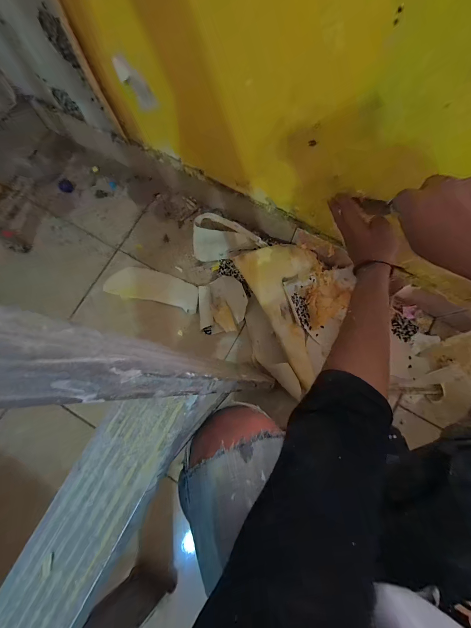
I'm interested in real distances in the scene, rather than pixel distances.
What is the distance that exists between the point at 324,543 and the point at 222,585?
0.116m

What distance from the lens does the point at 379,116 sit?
12.65 inches

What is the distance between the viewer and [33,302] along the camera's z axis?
713 mm

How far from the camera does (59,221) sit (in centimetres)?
72.3

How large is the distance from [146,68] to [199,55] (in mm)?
126

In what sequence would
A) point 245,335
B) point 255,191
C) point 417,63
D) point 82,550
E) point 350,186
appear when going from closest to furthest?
point 82,550 → point 417,63 → point 350,186 → point 255,191 → point 245,335

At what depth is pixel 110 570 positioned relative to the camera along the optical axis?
0.773ft

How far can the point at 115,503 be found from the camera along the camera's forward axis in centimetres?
24.1

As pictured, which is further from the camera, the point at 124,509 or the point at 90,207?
the point at 90,207

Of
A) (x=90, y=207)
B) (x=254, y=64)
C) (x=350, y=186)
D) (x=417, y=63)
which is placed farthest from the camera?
(x=90, y=207)

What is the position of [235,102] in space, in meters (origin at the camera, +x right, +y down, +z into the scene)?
(0.000, -0.333, 0.411)

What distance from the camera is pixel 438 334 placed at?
0.642 m

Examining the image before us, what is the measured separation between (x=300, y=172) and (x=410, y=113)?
19.2 centimetres

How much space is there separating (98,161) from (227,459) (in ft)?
2.807

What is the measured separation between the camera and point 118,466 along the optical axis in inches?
9.69

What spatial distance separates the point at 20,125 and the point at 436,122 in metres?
0.950

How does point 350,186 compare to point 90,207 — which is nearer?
point 350,186

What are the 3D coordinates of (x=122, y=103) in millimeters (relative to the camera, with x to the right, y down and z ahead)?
(-231, -430, 532)

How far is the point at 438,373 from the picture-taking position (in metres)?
0.621

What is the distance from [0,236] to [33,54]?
422 millimetres

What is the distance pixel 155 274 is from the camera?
69.1cm

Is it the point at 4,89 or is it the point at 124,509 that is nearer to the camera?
the point at 124,509

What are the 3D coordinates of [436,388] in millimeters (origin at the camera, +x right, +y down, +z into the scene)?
(466, 173, 605)
